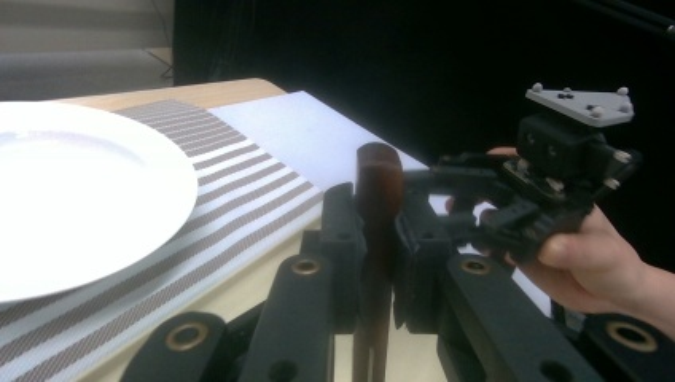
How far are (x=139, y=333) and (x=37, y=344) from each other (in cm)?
5.1

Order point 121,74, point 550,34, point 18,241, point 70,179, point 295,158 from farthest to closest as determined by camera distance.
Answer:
1. point 121,74
2. point 550,34
3. point 295,158
4. point 70,179
5. point 18,241

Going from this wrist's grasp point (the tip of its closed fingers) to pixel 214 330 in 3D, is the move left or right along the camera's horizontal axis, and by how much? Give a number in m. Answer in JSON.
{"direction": "left", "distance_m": 0.030}

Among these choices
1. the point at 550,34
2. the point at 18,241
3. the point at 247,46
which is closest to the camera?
the point at 18,241

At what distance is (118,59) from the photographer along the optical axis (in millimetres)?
1537

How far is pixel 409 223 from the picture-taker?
3.15 inches

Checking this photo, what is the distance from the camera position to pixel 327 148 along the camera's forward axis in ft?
1.66

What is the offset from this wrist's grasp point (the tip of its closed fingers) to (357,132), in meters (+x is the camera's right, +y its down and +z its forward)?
(0.024, -0.106, 0.471)

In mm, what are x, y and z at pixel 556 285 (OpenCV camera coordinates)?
(162, 70, 254)

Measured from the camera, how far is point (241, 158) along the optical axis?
1.357 ft

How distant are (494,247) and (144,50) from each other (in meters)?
1.84

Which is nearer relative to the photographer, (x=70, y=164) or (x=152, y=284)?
(x=152, y=284)

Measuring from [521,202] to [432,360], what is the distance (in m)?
0.15

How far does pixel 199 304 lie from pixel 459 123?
0.80 m

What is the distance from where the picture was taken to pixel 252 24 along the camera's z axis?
1111mm

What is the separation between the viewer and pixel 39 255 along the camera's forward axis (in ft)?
0.77

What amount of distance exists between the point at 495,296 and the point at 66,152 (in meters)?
0.37

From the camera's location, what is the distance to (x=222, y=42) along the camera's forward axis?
1205 millimetres

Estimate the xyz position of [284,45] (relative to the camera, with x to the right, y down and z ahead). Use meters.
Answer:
(-0.167, -0.456, 1.075)

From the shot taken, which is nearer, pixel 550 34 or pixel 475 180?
pixel 475 180

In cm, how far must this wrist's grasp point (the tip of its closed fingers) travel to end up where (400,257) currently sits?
3.4

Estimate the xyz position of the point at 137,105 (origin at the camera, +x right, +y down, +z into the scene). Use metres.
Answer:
(-0.265, -0.114, 0.455)

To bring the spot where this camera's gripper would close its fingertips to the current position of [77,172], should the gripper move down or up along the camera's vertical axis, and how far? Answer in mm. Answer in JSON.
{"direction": "up", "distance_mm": 24}

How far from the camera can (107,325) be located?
221 mm

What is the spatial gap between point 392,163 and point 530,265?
22.0 centimetres

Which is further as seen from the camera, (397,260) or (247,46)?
(247,46)

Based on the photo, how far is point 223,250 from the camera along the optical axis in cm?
29.9
